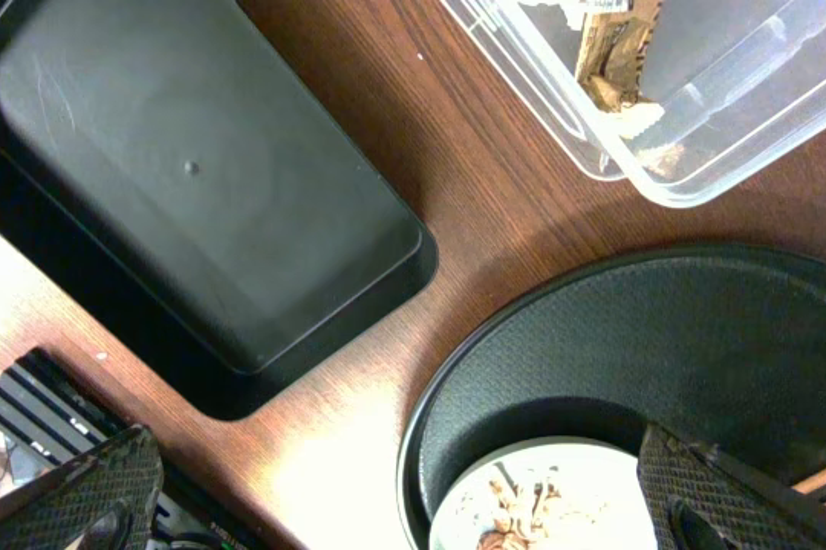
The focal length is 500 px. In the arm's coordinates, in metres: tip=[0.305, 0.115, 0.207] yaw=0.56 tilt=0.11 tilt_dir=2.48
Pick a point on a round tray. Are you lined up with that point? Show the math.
Round tray: pixel (719, 341)
Going straight down, the gripper lands at: (414, 214)
Error right in the image ~ 0.200 m
Error up in the image ~ -0.083 m
Image right, in the arm's axes = (cos(yaw), sin(yaw)) = (cos(0.56), sin(0.56)) = (0.847, 0.531)
Image up, in the arm's axes = (-sin(yaw), cos(yaw)) = (-0.531, 0.847)
Move = error right * image right + error up * image up = 0.200 * (0.847, 0.531) + (-0.083) * (-0.531, 0.847) = (0.213, 0.036) m
Target = tip + move = (0.305, 0.115) + (0.213, 0.036) = (0.518, 0.151) m
Length of the move = sqrt(0.213**2 + 0.036**2) = 0.216 m
Lined up (within 0.02 m)? 0.216 >= 0.02, so no
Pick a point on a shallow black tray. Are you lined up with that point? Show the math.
Shallow black tray: pixel (143, 106)
Going straight down, the gripper lands at: (414, 214)
Error right in the image ~ -0.158 m
Error up in the image ~ 0.058 m
Image right, in the arm's axes = (cos(yaw), sin(yaw)) = (cos(0.56), sin(0.56)) = (0.847, 0.531)
Image up, in the arm's axes = (-sin(yaw), cos(yaw)) = (-0.531, 0.847)
Move = error right * image right + error up * image up = -0.158 * (0.847, 0.531) + 0.058 * (-0.531, 0.847) = (-0.165, -0.035) m
Target = tip + move = (0.305, 0.115) + (-0.165, -0.035) = (0.140, 0.080) m
Length of the move = sqrt((-0.165)**2 + (-0.035)**2) = 0.169 m
Lined up (within 0.02 m)? 0.169 >= 0.02, so no
